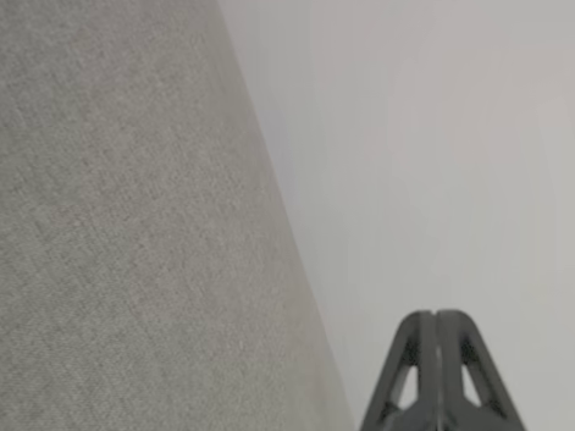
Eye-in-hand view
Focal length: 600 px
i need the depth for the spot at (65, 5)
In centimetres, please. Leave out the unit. 24.7
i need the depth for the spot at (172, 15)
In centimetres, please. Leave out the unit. 32.8
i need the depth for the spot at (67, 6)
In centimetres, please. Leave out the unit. 24.8
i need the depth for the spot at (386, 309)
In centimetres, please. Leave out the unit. 66.7
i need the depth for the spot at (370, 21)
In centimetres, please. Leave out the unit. 55.3
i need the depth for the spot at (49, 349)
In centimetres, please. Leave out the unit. 20.5
